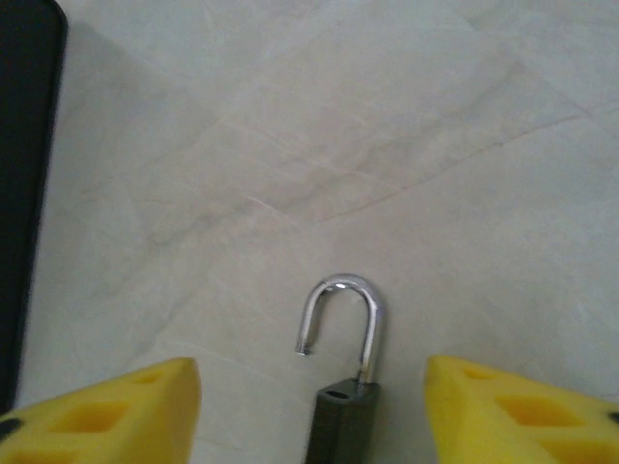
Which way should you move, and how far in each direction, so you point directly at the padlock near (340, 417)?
Right: 0.7 centimetres / down: 0.5 centimetres.
